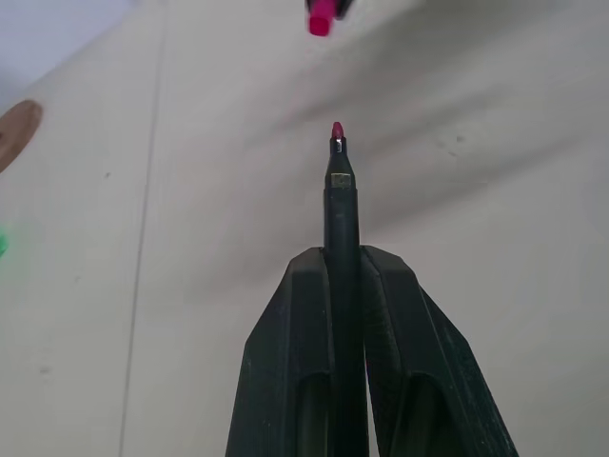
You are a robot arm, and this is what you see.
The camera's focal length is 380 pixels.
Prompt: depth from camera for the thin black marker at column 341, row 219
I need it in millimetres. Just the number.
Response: 96

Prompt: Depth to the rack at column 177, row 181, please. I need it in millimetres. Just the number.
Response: not visible

